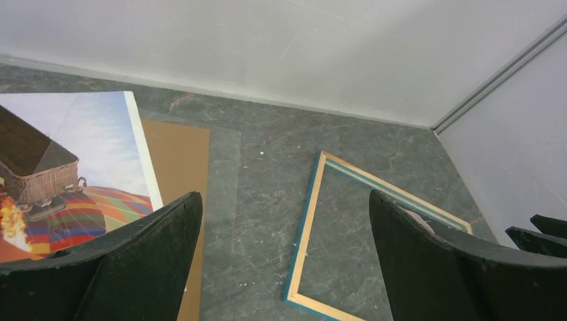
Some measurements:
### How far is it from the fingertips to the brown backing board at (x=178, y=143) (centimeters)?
44.8 centimeters

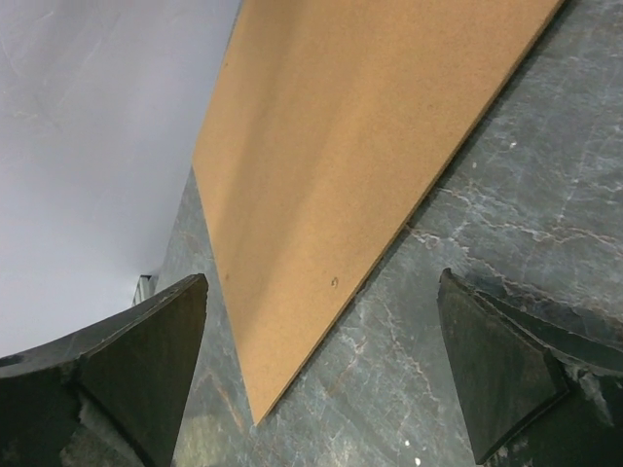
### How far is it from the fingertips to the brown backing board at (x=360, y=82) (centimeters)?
11.3 centimeters

